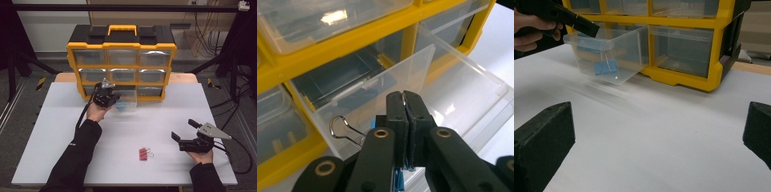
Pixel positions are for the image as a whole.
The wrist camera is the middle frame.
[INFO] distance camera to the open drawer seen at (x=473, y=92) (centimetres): 24.9
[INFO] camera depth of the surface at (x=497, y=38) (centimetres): 32.8
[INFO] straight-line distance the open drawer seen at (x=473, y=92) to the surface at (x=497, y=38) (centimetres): 15.5
